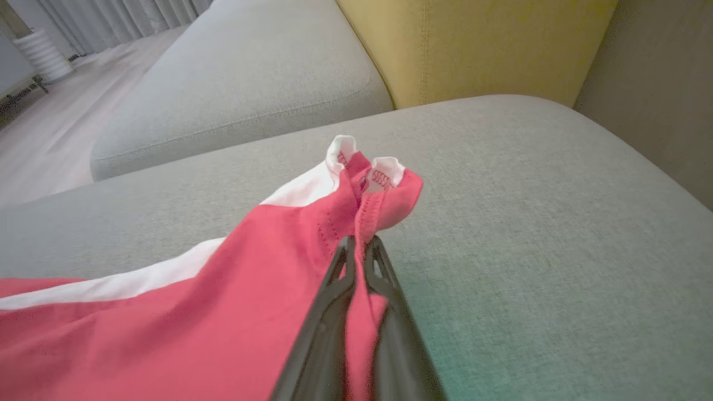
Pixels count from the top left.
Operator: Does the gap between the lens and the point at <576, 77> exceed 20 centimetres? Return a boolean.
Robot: true
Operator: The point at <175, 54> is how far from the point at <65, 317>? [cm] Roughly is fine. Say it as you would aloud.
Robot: eighty centimetres
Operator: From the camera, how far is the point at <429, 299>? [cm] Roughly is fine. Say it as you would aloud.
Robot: sixteen centimetres
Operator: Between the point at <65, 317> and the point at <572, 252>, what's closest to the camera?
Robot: the point at <65, 317>
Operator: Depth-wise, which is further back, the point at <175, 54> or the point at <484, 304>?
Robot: the point at <175, 54>
